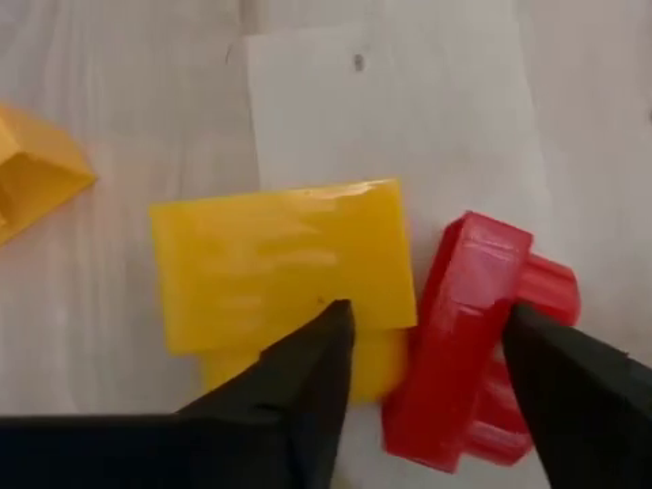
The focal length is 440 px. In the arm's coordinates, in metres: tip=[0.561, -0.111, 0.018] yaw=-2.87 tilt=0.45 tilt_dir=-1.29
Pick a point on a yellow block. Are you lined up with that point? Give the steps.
Yellow block: pixel (283, 265)
Spot straight below the gripper: (427, 320)
Offset right in the picture: about -0.032 m
Offset up in the picture: about 0.013 m
Picture right, in the arm's axes = (cos(yaw), sin(yaw)) = (cos(-2.87), sin(-2.87)) = (-0.963, -0.268)
Picture up, in the arm's axes = (-sin(yaw), cos(yaw)) = (0.268, -0.963)
Move = offset right * picture right + offset up * picture up = -0.032 * (-0.963, -0.268) + 0.013 * (0.268, -0.963) = (0.034, -0.004) m
Target = tip + move = (0.561, -0.111) + (0.034, -0.004) = (0.595, -0.115) m
Distance to move = sqrt(0.034^2 + (-0.004)^2) = 0.034 m
Lined up (within 0.02 m)? 0.034 >= 0.02, so no
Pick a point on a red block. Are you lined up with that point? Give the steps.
Red block: pixel (459, 347)
Spot straight below the gripper: (427, 320)
Offset right in the picture: about 0.006 m
Offset up in the picture: about -0.005 m
Picture right, in the arm's axes = (cos(yaw), sin(yaw)) = (cos(-2.87), sin(-2.87)) = (-0.963, -0.268)
Picture up, in the arm's axes = (-sin(yaw), cos(yaw)) = (0.268, -0.963)
Move = offset right * picture right + offset up * picture up = 0.006 * (-0.963, -0.268) + (-0.005) * (0.268, -0.963) = (-0.007, 0.003) m
Target = tip + move = (0.561, -0.111) + (-0.007, 0.003) = (0.554, -0.108) m
Distance to move = sqrt((-0.007)^2 + 0.003^2) = 0.008 m
Lined up (within 0.02 m)? 0.008 < 0.02, so yes
